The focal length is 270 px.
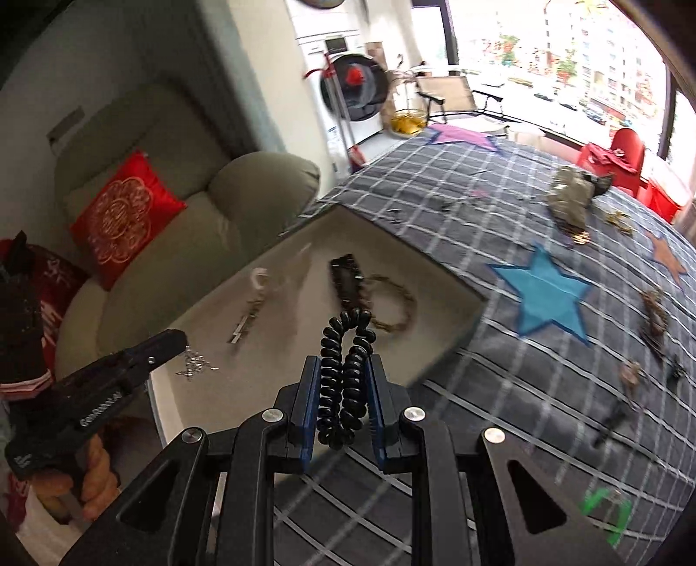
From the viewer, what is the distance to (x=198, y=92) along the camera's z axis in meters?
0.71

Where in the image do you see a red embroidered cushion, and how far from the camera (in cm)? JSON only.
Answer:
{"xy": [126, 217], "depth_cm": 64.7}

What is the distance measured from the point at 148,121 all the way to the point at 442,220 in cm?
114.7

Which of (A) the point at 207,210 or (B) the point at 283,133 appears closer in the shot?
(A) the point at 207,210

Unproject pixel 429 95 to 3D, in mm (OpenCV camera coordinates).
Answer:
(493, -1111, 1105)

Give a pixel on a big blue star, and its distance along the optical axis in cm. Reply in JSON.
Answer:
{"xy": [543, 296], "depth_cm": 21.3}

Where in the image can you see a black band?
(345, 278)

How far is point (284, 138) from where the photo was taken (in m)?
0.93

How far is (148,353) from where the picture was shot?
154 mm

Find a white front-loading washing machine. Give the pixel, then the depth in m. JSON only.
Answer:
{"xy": [352, 87], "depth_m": 1.333}

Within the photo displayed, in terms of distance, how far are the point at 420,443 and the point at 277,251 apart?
26.5cm

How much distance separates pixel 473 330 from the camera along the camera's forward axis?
199mm

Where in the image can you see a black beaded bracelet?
[345, 379]

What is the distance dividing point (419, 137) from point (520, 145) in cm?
23.2

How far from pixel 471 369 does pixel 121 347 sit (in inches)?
28.22

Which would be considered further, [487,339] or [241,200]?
[241,200]

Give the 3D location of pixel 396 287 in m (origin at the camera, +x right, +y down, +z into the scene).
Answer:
(0.053, -0.010, 0.247)

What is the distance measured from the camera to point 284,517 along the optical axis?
0.500 feet

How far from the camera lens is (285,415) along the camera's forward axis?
0.08m

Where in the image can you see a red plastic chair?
[629, 145]

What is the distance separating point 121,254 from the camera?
0.65m

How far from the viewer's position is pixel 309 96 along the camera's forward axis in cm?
94.5

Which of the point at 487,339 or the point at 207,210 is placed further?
the point at 207,210
